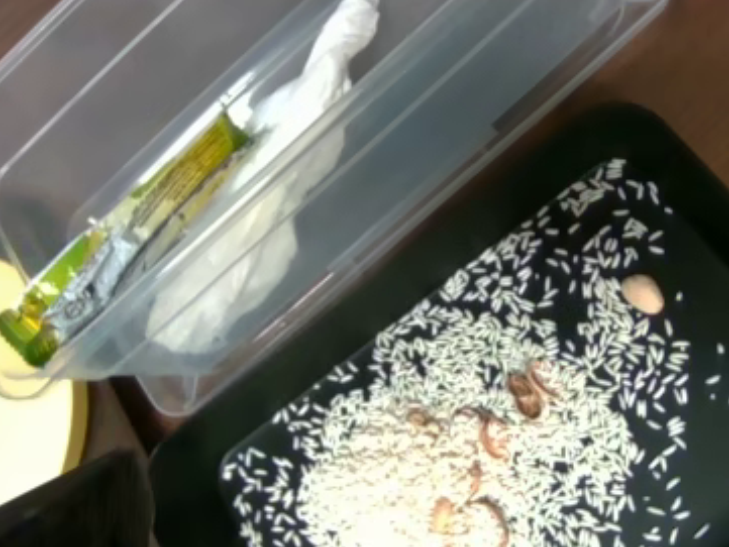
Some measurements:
> From where the camera sits, does the point at 136,529 lie nearer than the point at 471,519? (Y/N)
Y.
> Has the point at 253,325 got more than 5 inches of space between it and the camera? (Y/N)
Y.
> The point at 695,144 or the point at 81,523: which one is nearer the camera?
The point at 81,523.
> Determine the distance from the point at 136,529 to the point at 471,519.
8.0 inches.
> How far does the point at 473,255 lie from the point of view of this shot?
11.8 inches.
